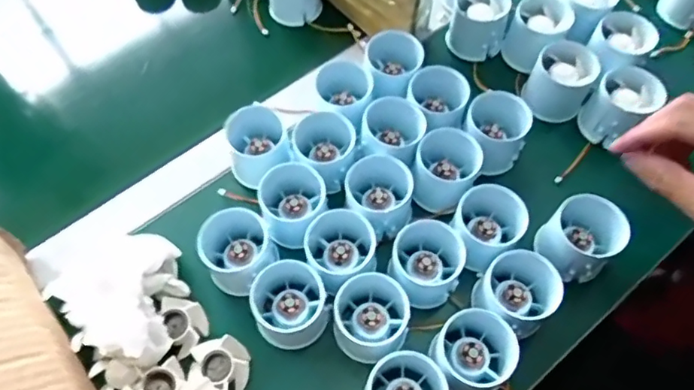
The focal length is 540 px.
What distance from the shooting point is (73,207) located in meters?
0.97

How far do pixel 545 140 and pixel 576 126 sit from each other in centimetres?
3.0

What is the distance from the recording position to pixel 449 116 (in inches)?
17.86

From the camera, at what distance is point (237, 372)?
15.19 inches

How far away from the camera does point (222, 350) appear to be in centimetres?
39.1

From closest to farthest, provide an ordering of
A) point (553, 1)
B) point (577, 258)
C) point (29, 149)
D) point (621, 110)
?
point (577, 258), point (621, 110), point (553, 1), point (29, 149)

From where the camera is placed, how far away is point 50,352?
0.35 metres

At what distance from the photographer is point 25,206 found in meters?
0.90

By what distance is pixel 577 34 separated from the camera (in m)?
0.50

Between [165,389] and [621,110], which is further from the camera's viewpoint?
[621,110]

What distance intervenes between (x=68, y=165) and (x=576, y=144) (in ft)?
2.68

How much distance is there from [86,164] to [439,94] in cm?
71.2

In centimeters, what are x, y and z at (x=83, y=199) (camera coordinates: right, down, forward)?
(-48.3, 0.8, 98.1)

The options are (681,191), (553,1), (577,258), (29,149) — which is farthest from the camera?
(29,149)

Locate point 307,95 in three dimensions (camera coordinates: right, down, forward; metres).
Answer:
(-0.035, -0.089, 0.482)

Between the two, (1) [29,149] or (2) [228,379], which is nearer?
(2) [228,379]

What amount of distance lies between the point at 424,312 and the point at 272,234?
138 millimetres

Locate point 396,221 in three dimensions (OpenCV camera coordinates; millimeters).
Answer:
(40, 21, 431)

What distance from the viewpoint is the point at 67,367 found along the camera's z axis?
35.6 centimetres

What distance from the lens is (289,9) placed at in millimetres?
560

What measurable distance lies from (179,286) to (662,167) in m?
0.36

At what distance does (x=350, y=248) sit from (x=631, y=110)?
0.858 ft

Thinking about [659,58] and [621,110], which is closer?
[621,110]
